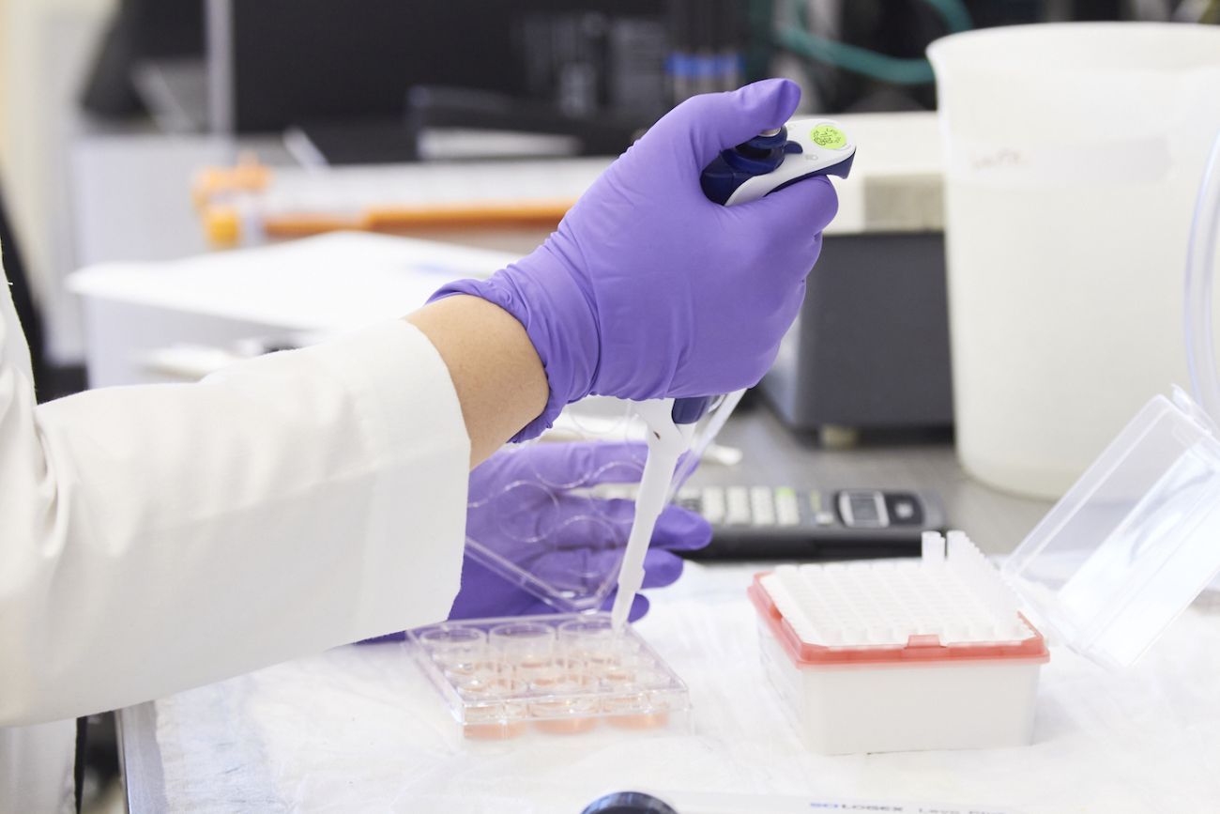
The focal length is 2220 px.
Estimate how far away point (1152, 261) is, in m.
1.01
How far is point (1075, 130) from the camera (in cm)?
99.0
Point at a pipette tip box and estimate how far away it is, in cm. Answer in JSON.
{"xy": [901, 652], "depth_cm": 80.8}
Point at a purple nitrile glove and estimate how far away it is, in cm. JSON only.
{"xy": [667, 267], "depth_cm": 80.9}
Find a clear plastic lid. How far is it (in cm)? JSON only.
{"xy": [571, 500], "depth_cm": 93.7}
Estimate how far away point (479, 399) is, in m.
0.80
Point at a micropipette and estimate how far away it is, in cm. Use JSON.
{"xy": [683, 415], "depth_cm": 86.6}
